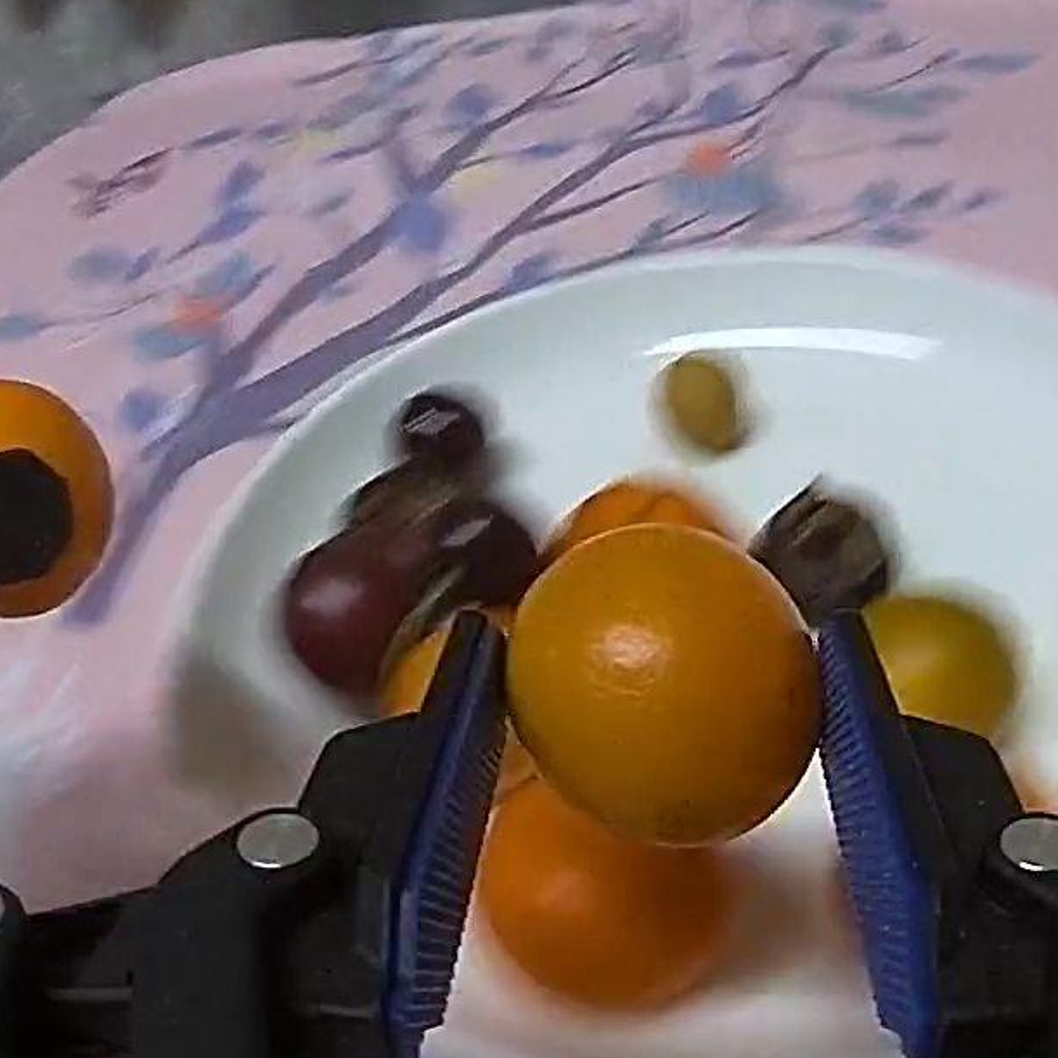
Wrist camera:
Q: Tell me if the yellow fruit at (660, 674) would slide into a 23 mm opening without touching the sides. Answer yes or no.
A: no
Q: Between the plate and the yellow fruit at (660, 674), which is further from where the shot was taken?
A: plate
